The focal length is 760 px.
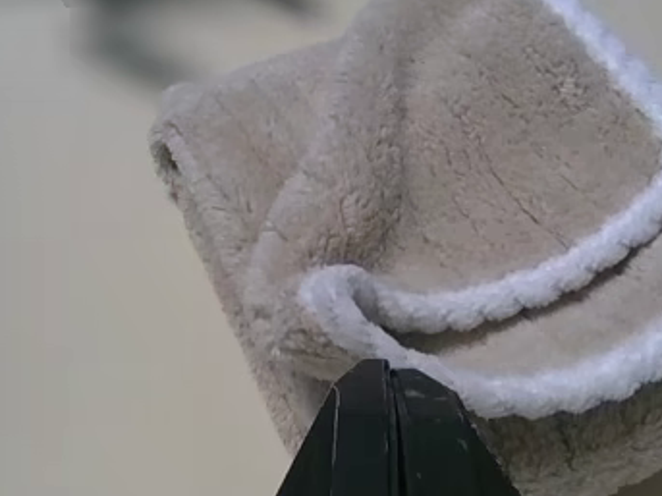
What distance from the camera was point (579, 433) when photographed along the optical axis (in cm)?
15.2

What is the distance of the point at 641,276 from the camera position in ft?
0.532

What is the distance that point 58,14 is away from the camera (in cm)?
34.8

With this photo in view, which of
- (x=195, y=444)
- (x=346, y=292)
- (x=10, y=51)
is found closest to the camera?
(x=346, y=292)

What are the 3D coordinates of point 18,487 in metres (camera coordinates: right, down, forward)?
(-0.079, 0.060, 0.182)

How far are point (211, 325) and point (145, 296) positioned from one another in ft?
0.078

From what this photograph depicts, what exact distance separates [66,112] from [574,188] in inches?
7.82

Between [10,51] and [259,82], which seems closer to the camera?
[259,82]

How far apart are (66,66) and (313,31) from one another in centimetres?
10.4

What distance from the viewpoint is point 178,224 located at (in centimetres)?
25.1

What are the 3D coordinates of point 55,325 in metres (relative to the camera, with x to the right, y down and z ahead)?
(-0.081, 0.023, 0.220)

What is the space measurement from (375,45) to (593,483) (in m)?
0.127

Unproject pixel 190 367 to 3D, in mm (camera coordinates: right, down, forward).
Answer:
(-39, 34, 210)

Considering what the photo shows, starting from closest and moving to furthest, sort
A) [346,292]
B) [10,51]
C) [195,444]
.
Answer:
1. [346,292]
2. [195,444]
3. [10,51]

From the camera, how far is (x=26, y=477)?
0.606 ft

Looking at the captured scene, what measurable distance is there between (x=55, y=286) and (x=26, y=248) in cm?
2.1

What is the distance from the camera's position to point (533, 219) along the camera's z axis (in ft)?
0.586

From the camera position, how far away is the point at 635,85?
186 mm

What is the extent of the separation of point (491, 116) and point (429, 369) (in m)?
0.081

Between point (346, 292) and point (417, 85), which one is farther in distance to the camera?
point (417, 85)

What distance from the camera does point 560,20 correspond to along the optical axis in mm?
201

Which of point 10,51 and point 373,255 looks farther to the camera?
point 10,51

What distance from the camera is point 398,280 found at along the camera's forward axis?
0.172 m
